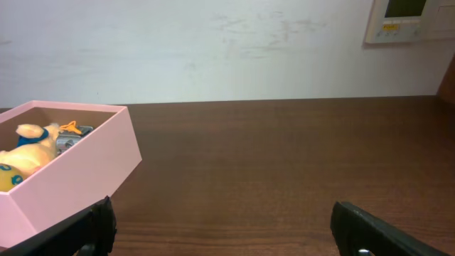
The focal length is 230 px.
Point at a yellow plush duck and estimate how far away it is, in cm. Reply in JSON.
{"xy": [33, 153], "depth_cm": 33.0}
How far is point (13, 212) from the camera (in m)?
0.213
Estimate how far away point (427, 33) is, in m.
0.517
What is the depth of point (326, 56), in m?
0.557
